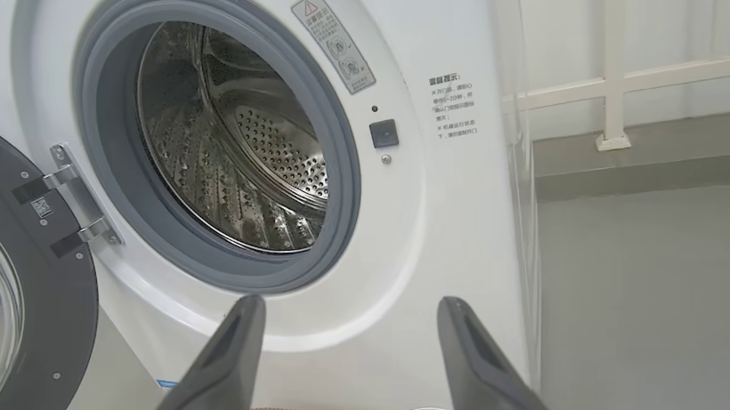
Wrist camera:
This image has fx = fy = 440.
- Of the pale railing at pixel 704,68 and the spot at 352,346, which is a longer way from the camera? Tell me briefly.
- The pale railing at pixel 704,68 is deeper.
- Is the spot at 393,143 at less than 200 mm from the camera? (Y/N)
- N
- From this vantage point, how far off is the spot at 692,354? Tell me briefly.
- 637 mm, roughly.
